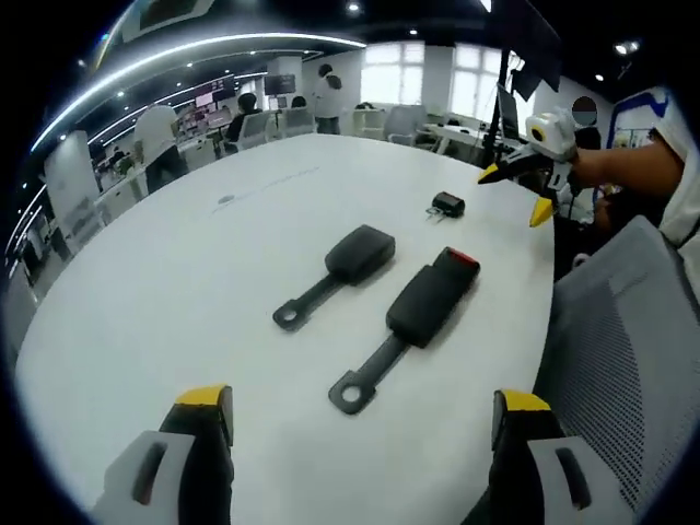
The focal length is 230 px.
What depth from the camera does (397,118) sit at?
83.98 inches

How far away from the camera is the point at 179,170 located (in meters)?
1.38

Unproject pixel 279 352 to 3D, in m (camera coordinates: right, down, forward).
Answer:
(-0.070, 0.064, 0.188)

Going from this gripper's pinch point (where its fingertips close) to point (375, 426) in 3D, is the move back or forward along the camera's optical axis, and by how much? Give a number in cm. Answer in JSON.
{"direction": "forward", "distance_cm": 3.2}

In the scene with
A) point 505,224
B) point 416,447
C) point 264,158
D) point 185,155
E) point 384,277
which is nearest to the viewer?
point 416,447

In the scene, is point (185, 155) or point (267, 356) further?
point (185, 155)

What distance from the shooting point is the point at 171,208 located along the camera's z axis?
1.343 feet

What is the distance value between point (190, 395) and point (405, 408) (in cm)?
14.6

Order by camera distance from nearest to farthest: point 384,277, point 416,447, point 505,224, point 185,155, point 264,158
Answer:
1. point 416,447
2. point 384,277
3. point 505,224
4. point 264,158
5. point 185,155

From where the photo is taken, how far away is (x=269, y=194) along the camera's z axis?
42.0 cm

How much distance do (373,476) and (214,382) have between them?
5.85 inches

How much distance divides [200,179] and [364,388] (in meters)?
0.72

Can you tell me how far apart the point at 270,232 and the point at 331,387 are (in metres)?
0.24

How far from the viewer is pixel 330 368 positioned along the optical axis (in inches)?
7.15

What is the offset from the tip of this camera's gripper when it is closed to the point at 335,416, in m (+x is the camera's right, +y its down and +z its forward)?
(-0.022, 0.044, 0.036)

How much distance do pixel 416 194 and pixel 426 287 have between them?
27.9cm

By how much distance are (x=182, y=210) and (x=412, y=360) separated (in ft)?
1.76

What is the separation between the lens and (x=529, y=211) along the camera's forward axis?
44.2 cm

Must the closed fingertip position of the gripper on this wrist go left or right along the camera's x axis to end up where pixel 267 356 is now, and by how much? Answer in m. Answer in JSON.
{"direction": "left", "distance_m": 0.084}

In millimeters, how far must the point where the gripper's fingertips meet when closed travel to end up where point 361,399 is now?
54

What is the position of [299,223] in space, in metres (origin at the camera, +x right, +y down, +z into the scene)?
(-0.092, -0.083, 0.336)

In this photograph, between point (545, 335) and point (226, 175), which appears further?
point (226, 175)

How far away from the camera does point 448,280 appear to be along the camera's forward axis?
0.22 m

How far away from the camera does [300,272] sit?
0.26 metres

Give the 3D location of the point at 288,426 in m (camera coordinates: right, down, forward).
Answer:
(-0.053, 0.108, 0.141)

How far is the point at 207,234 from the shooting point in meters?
0.32
